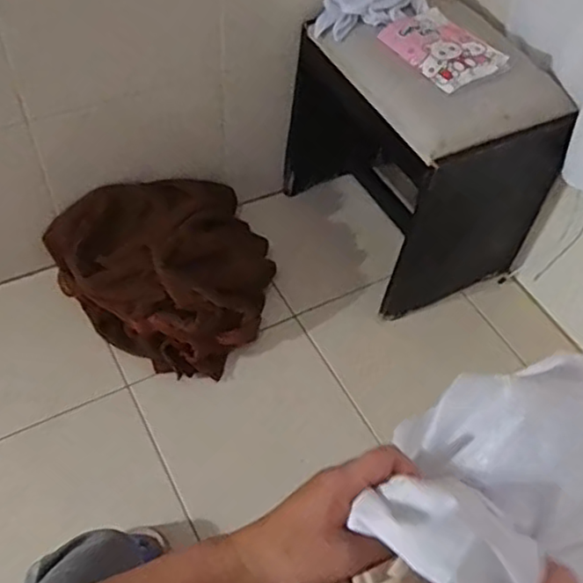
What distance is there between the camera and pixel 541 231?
142.5 cm

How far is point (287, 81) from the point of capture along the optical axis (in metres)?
1.49

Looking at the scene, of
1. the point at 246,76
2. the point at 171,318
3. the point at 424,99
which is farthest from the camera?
the point at 246,76

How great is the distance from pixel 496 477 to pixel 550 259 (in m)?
1.14

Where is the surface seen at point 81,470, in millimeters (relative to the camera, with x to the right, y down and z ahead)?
(-393, 336, 1220)

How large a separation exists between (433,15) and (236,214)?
0.60 metres

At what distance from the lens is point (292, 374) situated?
137.7 cm

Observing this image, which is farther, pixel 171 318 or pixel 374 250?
pixel 374 250

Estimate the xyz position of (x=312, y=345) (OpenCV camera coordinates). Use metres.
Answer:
(0.046, 0.117, 1.420)

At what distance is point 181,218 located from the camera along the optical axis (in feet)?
4.57

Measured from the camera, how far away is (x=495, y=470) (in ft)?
1.33

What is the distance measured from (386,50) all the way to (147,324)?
70.9 cm

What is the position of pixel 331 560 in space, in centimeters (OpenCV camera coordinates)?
(2.4, 16.3, 39.1)

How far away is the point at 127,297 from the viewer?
1317 millimetres

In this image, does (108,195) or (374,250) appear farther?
(374,250)

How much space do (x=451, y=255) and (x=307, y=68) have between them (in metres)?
0.50

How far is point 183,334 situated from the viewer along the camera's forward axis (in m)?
1.31

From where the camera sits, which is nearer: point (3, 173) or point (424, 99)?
point (424, 99)

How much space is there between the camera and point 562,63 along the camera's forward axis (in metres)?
1.21

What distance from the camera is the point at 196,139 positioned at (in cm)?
150.4

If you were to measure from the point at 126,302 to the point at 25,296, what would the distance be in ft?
0.88

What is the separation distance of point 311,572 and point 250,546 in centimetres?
4.1

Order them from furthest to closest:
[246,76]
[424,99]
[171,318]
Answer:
[246,76], [171,318], [424,99]
